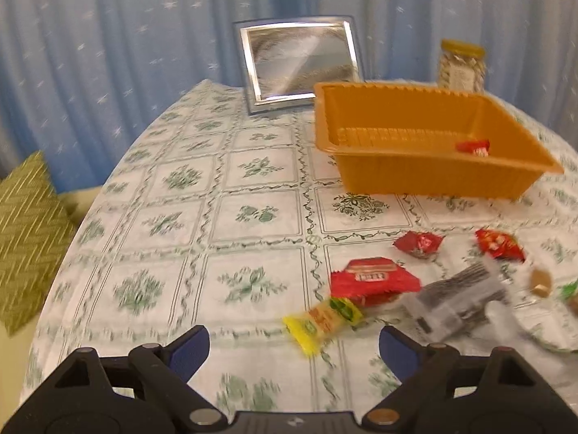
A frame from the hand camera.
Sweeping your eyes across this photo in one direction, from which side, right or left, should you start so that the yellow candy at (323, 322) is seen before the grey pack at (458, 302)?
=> left
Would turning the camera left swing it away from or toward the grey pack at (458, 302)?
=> away from
